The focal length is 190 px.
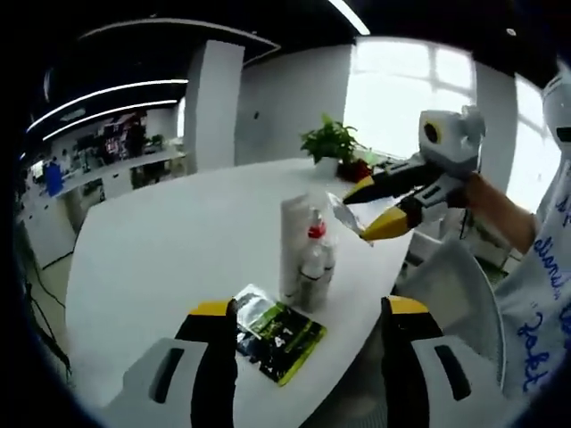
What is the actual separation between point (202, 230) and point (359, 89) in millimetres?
2510

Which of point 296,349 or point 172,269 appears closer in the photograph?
point 296,349

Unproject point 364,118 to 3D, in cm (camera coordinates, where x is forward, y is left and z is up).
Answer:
(210.0, -78.3, 131.2)

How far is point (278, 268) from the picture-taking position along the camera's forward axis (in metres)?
0.376

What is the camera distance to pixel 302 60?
214.6 cm

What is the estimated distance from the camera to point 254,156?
3.236 meters

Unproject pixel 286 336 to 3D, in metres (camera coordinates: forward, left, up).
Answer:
(0.236, 0.024, -0.169)

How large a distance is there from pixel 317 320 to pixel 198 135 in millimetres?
2770

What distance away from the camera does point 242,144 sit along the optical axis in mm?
3274

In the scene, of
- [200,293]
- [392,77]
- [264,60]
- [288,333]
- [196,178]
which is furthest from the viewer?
[264,60]

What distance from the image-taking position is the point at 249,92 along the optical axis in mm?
2820

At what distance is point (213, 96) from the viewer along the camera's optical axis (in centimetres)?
203.6

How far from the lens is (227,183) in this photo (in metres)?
0.866

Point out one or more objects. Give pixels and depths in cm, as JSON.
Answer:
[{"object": "white table", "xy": [152, 250], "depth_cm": 35.5}, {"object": "tall white tube", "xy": [293, 245], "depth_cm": 23.5}, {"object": "red collar", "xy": [317, 231], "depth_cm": 27.4}]

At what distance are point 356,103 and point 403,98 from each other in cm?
63.8

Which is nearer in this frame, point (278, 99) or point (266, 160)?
point (278, 99)

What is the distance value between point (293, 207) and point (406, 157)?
7.607 feet

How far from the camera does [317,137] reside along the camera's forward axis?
1056 millimetres
